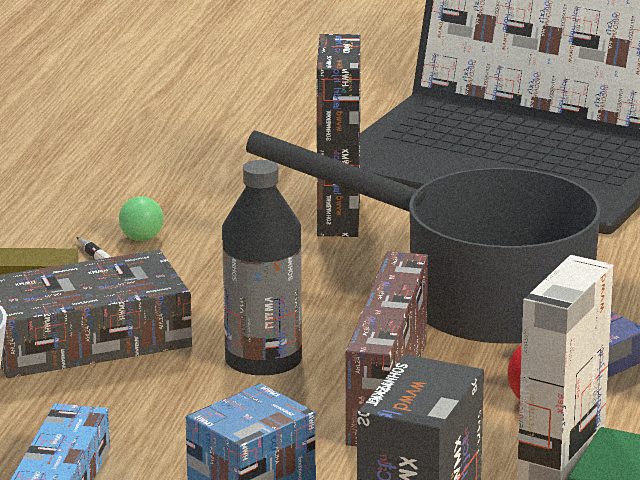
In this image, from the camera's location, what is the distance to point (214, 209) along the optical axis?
7.960ft

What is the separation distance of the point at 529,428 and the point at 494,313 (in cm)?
26.1

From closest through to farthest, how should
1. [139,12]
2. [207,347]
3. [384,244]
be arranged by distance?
[207,347] < [384,244] < [139,12]

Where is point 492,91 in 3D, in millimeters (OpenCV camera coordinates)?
(183, -158, 2623)

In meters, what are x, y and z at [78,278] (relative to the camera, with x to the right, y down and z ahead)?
(-0.212, 0.034, 2.167)

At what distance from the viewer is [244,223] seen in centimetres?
207.0

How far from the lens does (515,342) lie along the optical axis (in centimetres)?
217.0

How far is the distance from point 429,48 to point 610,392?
0.666 meters

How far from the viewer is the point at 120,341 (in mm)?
2140

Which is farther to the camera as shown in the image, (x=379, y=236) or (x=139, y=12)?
(x=139, y=12)

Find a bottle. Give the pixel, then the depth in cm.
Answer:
(262, 277), 207.9 cm

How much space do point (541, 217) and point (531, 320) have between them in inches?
16.74

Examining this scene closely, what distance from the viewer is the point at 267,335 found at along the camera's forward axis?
2.103 m

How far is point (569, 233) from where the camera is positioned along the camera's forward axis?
89.33 inches

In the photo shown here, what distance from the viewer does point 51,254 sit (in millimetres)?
2256

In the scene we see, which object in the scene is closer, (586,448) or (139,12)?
(586,448)

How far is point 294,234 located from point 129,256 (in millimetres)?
197

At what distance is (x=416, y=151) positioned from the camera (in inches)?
99.33
